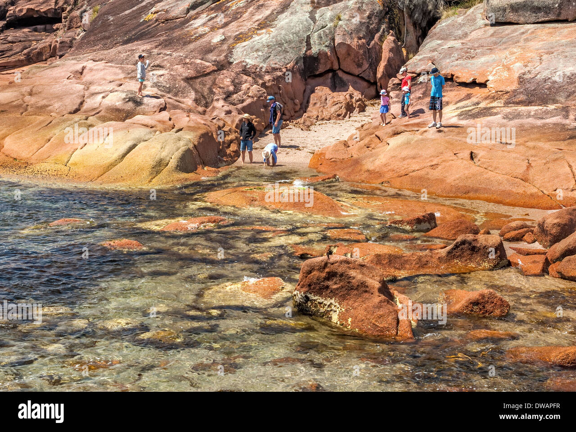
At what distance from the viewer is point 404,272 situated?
778 centimetres

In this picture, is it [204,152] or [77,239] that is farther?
[204,152]

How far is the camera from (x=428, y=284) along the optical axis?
24.1 feet

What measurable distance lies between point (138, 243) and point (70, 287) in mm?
1924

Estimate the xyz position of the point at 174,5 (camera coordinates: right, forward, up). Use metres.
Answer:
(-5.23, 24.96, 9.69)

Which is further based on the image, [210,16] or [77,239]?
[210,16]

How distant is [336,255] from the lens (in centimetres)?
676

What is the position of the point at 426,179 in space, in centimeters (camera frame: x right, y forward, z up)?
(349, 1363, 91)

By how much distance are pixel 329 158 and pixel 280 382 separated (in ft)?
40.7

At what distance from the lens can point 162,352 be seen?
5.24 metres

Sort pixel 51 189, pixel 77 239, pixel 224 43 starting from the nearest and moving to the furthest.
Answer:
pixel 77 239 < pixel 51 189 < pixel 224 43

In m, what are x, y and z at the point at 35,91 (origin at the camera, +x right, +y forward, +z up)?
(-8.53, 18.35, 4.19)

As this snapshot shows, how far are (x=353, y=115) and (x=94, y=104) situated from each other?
31.3 feet

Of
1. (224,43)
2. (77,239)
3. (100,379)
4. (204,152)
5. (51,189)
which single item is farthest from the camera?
(224,43)

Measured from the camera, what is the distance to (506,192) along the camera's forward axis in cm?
1233

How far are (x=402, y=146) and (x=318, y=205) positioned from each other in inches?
187

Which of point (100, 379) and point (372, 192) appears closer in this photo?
point (100, 379)

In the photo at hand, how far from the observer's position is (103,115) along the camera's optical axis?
16.9m

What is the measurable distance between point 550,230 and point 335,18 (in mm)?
15954

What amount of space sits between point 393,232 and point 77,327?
5.79 m

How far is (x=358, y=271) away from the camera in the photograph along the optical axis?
6369mm

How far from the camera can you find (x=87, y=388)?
4390 millimetres
